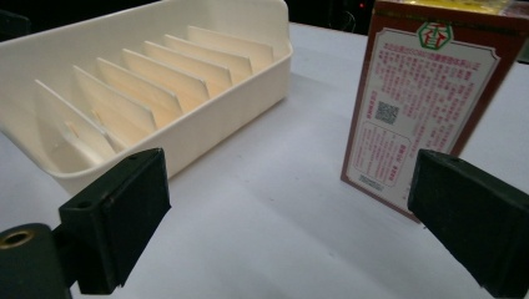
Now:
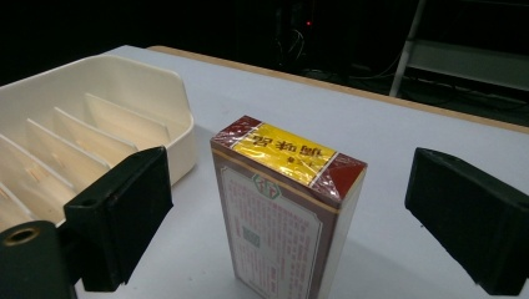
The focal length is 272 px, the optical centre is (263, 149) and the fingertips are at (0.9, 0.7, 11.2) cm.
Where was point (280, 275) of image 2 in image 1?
[409, 153]
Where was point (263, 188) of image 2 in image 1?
[429, 38]
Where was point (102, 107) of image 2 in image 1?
[205, 37]
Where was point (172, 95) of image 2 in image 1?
[273, 24]
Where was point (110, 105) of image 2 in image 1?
[213, 33]
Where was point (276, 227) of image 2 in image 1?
[428, 86]
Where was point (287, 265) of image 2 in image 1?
[426, 135]
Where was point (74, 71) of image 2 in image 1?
[182, 2]
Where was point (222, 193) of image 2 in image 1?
[367, 66]
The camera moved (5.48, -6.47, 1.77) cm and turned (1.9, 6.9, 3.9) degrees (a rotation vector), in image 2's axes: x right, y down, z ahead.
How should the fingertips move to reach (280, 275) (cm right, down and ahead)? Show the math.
In image 1: (409, 153)
Lens distortion: small
With the camera's turn undone = (409, 153) rotated by (-1.9, -6.9, -3.9) degrees = (369, 153)
Shift in y = 153 − 275 = -122 px
Pixels from centre = 153 − 149 = 4 px
Depth = (focal length × move down − pixels from centre × move ahead) / shift = (272 × (-6.47) − 4 × 1.77) / (-122) = (-1759.84 − 7.08) / (-122) = -1766.92 / (-122) = 14.5 cm
Right of the camera = (x − centre x) × depth / focal length = (280 − 263) × 14.5 / 272 = 0.9 cm
Down from the camera = (y − centre y) × depth / focal length = (275 − 149) × 14.5 / 272 = 6.7 cm
Offset = (right, down, depth) − fingertips = (0.9, 6.7, 14.5) − (0.9, 0.7, 11.2) = (0.0, 6.0, 3.3) cm
Would the fingertips close on that exact spot? no
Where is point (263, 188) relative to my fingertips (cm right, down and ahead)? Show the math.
In image 1: (429, 38)
Lens distortion: small
With the camera's turn undone = (429, 38) rotated by (-1.9, -6.9, -3.9) degrees = (378, 46)
Shift in y = 46 − 188 = -142 px
Pixels from centre = 46 − 149 = -103 px
Depth = (focal length × move down − pixels from centre × move ahead) / shift = (272 × (-6.47) − (-103) × 1.77) / (-142) = (-1759.84 − (-182.31)) / (-142) = -1577.53 / (-142) = 11.1 cm
Right of the camera = (x − centre x) × depth / focal length = (263 − 263) × 11.1 / 272 = 0.0 cm
Down from the camera = (y − centre y) × depth / focal length = (188 − 149) × 11.1 / 272 = 1.6 cm
Offset = (right, down, depth) − fingertips = (0.0, 1.6, 11.1) − (0.9, 0.7, 11.2) = (-0.9, 0.9, -0.1) cm
Would the fingertips close on that exact spot? yes
